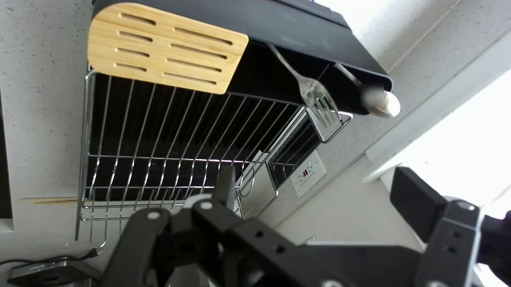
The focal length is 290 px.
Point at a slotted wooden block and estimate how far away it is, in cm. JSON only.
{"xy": [153, 46], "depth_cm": 21.6}
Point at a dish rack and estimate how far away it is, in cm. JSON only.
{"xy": [165, 132], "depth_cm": 44.1}
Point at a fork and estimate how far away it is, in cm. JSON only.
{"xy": [316, 98], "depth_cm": 30.5}
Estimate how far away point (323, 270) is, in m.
0.07
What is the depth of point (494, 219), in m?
0.12
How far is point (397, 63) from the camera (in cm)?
59.1
